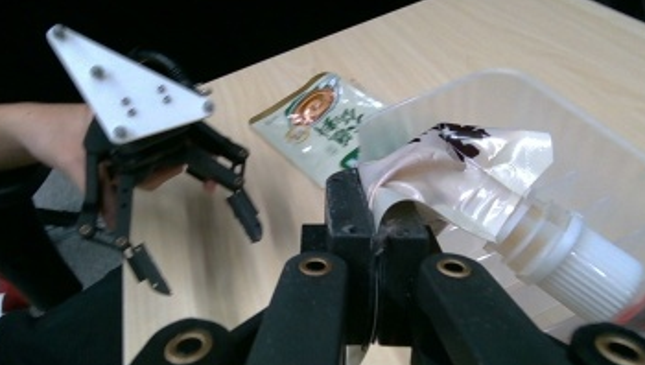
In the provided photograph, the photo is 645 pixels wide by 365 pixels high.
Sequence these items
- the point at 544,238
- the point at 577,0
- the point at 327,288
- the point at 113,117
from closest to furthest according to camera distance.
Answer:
the point at 327,288
the point at 544,238
the point at 113,117
the point at 577,0

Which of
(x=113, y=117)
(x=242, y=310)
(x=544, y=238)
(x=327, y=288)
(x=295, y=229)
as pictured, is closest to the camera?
(x=327, y=288)

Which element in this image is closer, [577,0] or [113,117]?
[113,117]

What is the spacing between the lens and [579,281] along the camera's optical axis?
0.307ft

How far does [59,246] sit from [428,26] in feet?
4.41

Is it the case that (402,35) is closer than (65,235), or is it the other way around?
(402,35)

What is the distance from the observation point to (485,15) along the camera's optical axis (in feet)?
1.69

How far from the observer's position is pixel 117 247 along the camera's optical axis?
258 mm

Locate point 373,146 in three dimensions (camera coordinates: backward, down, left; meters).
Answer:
(-0.305, -0.028, -0.039)

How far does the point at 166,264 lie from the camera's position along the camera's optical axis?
35.4cm

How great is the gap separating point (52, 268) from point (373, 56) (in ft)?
1.56

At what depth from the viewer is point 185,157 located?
0.29m

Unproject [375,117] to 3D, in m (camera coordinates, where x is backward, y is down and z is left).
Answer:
(-0.290, -0.048, -0.038)

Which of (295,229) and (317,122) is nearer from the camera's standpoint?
(295,229)

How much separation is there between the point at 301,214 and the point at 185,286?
114 mm

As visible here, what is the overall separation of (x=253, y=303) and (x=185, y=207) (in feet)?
0.44

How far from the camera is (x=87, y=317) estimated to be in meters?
0.38

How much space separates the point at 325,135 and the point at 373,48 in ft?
0.56

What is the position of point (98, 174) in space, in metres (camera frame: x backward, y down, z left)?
(-0.264, -0.006, 0.148)

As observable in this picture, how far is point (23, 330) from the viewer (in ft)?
1.26

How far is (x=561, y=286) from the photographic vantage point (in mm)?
96

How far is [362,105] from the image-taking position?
0.43 meters

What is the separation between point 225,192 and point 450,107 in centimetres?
22.4
